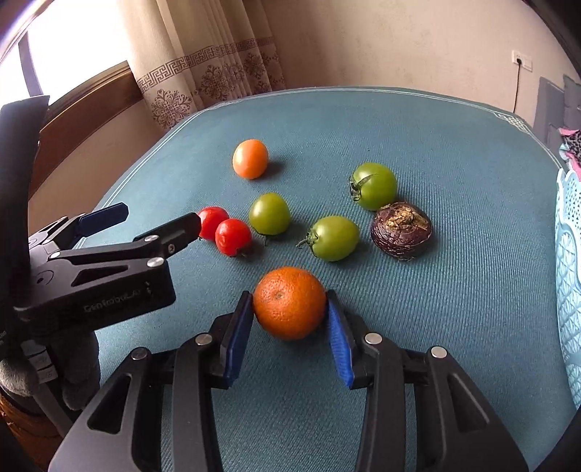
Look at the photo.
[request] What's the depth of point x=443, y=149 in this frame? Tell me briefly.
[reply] Looking through the camera, point x=443, y=149 is about 188 mm away.
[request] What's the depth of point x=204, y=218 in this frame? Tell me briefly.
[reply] Looking through the camera, point x=204, y=218 is about 164 mm away.
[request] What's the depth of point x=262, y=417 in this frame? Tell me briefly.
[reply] Looking through the camera, point x=262, y=417 is about 93 mm away.
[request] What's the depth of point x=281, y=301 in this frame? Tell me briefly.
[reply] Looking through the camera, point x=281, y=301 is about 101 mm away.
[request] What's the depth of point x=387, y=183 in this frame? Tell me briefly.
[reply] Looking through the camera, point x=387, y=183 is about 138 mm away.
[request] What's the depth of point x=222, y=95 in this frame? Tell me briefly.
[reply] Looking through the camera, point x=222, y=95 is about 628 mm away.
